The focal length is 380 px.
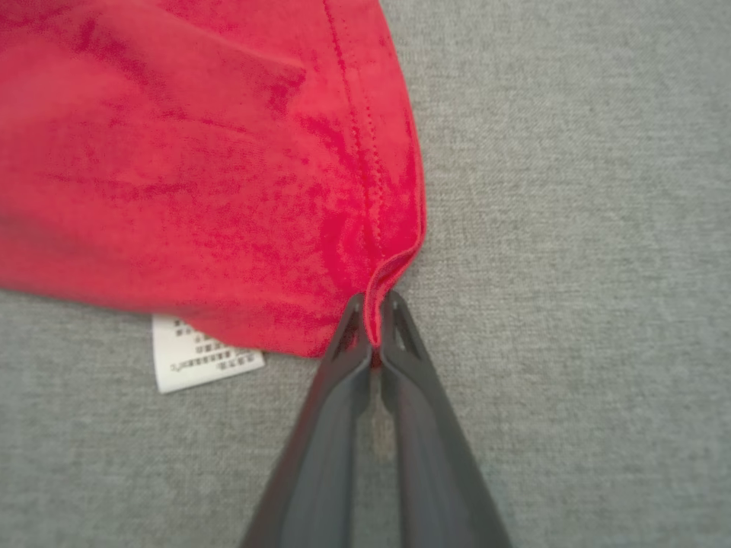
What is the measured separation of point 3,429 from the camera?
3.63 inches

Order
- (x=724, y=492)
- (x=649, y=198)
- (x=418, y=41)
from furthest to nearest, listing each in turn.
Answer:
1. (x=418, y=41)
2. (x=649, y=198)
3. (x=724, y=492)

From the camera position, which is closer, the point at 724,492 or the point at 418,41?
the point at 724,492

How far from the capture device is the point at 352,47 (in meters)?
0.12

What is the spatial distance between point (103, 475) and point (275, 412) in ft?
0.15

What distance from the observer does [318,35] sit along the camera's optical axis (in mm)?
120

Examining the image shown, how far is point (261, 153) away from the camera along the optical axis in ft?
0.35

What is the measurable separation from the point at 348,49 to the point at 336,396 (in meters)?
0.11

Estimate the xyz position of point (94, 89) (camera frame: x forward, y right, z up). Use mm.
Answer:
(111, -83, 57)

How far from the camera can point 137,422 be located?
92 mm

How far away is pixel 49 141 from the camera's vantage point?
0.346 ft

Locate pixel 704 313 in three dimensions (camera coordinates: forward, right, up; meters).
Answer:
(0.097, 0.089, -0.010)

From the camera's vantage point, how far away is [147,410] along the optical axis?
9.2cm

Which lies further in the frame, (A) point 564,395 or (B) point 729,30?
(B) point 729,30

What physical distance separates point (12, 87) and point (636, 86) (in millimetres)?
203

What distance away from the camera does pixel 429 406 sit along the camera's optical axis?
0.218ft

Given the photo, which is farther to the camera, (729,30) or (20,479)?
(729,30)

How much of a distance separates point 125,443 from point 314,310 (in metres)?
0.06

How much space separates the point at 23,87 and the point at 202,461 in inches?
5.08

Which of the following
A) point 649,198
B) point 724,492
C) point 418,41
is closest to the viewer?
point 724,492

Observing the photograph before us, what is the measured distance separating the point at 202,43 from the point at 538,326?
0.13 meters

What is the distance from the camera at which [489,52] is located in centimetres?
12.5

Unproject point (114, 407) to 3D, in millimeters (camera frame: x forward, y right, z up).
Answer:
(93, -63, -34)
